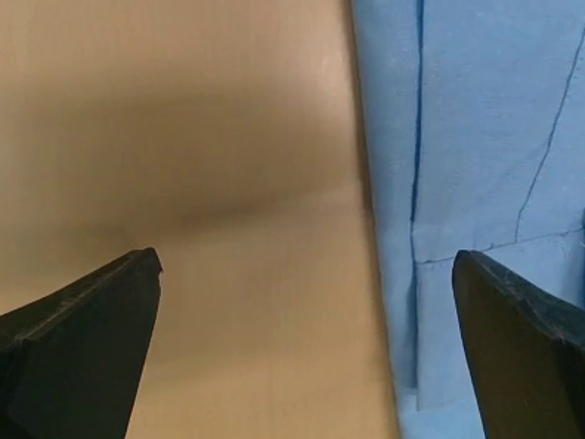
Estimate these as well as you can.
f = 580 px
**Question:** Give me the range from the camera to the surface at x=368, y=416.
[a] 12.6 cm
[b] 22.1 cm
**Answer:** b

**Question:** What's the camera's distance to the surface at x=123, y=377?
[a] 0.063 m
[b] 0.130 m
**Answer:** b

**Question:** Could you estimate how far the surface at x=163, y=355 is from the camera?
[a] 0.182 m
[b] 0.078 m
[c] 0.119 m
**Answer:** a

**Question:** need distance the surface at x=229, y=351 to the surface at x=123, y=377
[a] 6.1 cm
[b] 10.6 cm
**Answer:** a

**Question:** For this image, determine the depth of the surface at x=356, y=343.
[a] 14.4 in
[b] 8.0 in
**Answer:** b

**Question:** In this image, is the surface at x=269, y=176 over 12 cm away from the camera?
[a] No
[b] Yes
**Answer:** b

